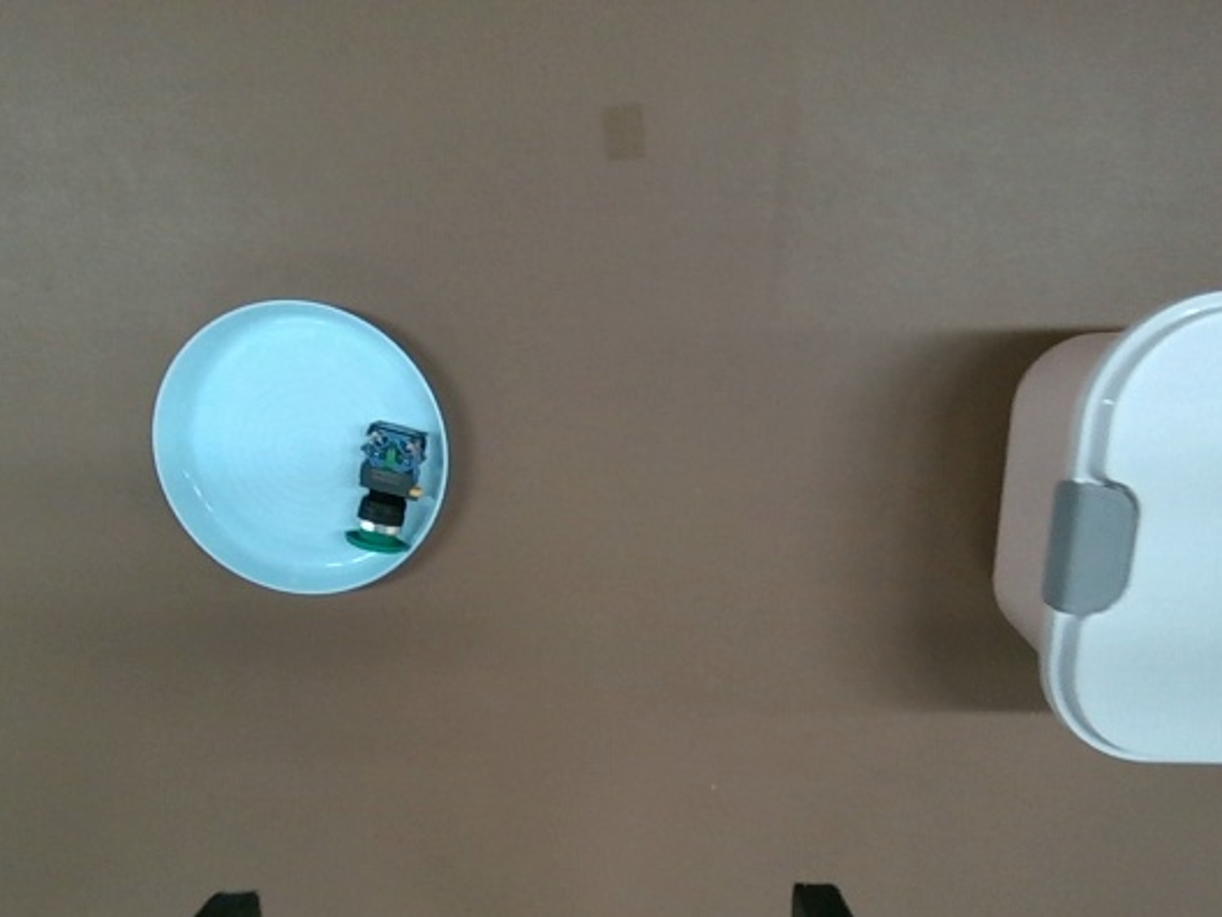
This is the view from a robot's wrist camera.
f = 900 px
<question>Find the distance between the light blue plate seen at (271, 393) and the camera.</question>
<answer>22 inches.</answer>
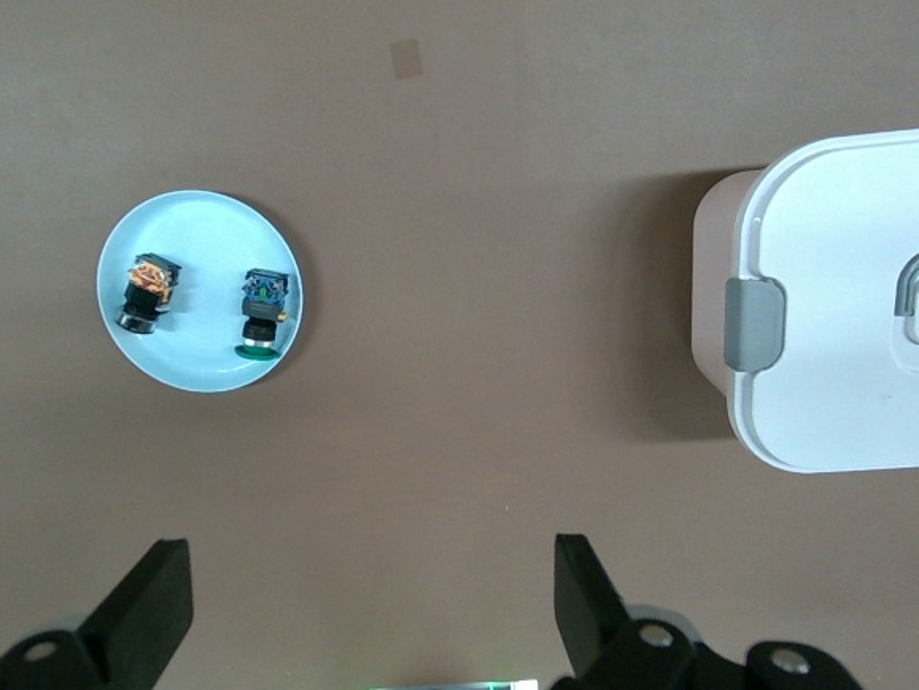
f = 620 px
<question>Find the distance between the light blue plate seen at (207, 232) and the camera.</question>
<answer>22 inches.</answer>
